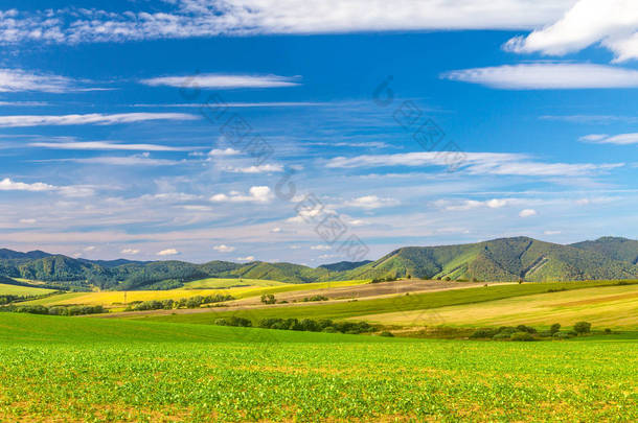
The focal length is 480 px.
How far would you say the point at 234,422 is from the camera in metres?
21.8

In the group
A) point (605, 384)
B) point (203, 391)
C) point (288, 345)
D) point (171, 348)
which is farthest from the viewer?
point (288, 345)

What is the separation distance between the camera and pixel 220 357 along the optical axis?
4312 cm

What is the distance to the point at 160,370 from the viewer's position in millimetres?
33469

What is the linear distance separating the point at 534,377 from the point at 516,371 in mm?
3244

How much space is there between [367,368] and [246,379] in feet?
38.8

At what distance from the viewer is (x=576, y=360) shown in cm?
4803

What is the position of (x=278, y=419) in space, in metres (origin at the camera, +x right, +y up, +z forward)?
(-1.87, -9.69, 22.36)

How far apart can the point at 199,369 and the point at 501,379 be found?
21.7 metres

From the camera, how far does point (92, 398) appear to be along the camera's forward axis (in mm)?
24438

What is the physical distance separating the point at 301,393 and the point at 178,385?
7305 millimetres

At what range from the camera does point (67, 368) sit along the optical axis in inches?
1273

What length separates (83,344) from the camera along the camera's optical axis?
194 feet

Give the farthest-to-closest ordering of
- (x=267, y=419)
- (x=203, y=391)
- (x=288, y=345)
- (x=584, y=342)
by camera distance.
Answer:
(x=584, y=342), (x=288, y=345), (x=203, y=391), (x=267, y=419)

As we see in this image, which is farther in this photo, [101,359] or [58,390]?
[101,359]

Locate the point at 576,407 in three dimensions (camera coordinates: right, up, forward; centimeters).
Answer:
(1410, -1075, 2627)

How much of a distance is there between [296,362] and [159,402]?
18.7 metres

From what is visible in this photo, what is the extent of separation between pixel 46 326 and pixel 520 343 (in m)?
76.9

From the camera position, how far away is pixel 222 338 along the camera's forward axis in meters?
75.3

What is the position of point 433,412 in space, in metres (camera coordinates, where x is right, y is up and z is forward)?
(5.80, -10.18, 24.34)

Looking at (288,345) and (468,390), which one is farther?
(288,345)

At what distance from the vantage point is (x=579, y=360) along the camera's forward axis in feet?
158

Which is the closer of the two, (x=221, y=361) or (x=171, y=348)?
(x=221, y=361)
